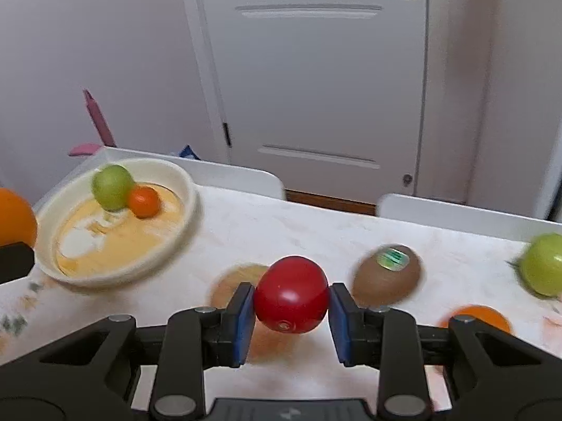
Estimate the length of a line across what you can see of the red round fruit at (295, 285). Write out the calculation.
Actual size ≈ 3.0 cm
Edge pixels: (280, 333), (304, 257)
Apparent size = √((304 − 280)² + (333 − 257)²) = 80 px
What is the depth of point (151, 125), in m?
1.233
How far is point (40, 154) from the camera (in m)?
0.843
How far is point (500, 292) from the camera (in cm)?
30.6
